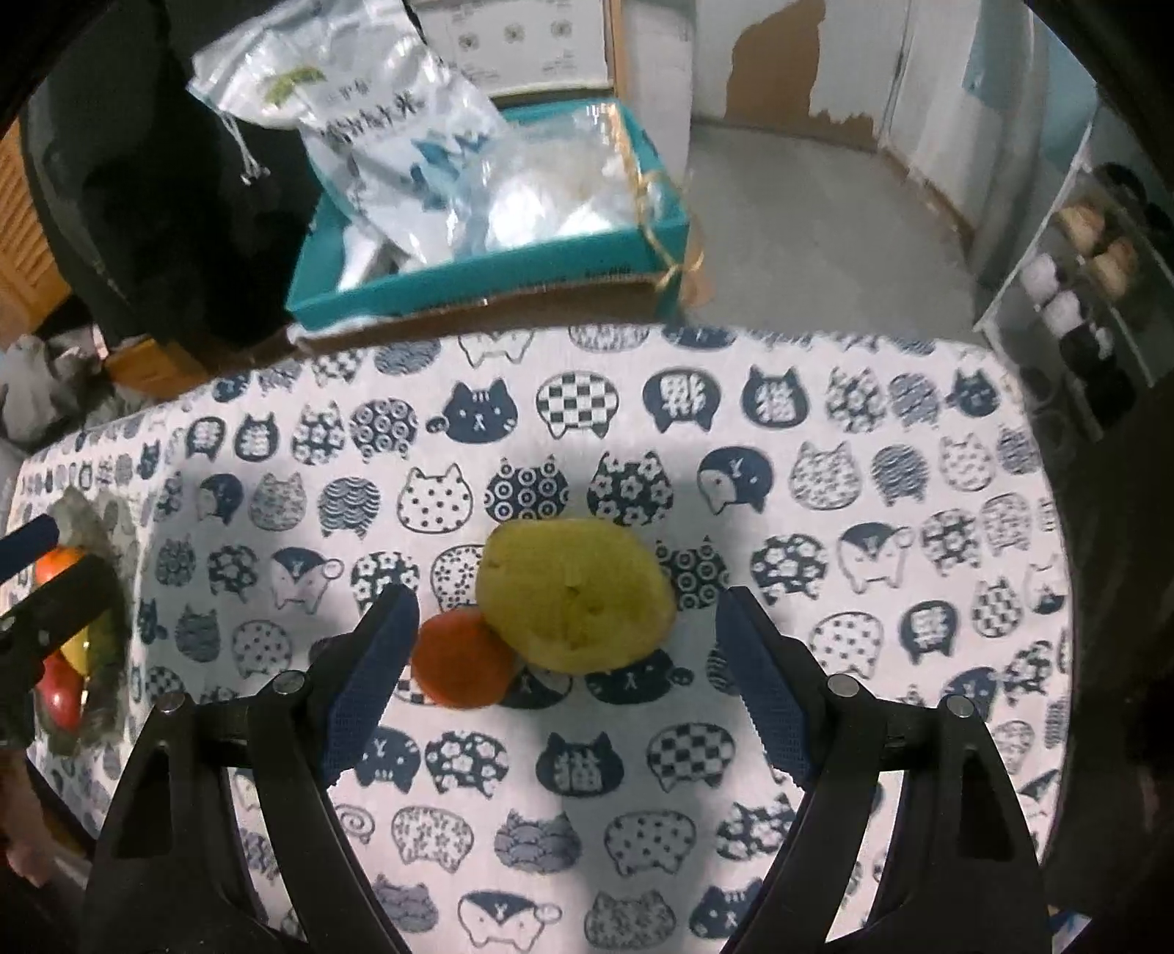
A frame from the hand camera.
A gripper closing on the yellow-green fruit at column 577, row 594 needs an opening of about 2.9 in.
